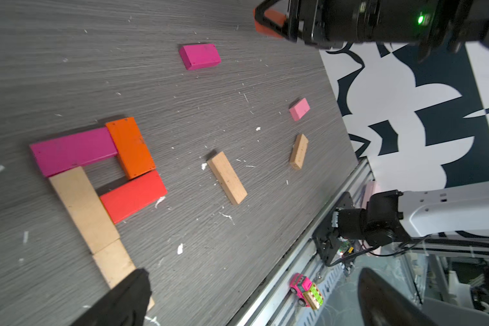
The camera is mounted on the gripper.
**What's the actual width across the red bar at (132, 195), in mm? Reply in plain English.**
The real width of the red bar at (132, 195) is roughly 31mm.

**What's the 3D distance the red bar at (132, 195) to the magenta bar at (73, 152), in mm? Reply in plain English.**
The segment joining the red bar at (132, 195) and the magenta bar at (73, 152) has a length of 65mm.

**What's the depth to the orange bar at (130, 148), in mm? Reply in plain English.**
Looking through the camera, the orange bar at (130, 148) is about 237mm away.

**Find the distance between the magenta bar at (73, 152) and the camera. Give it in mm. Reply in plain English.**
From the viewpoint of this photo, the magenta bar at (73, 152) is 203mm away.

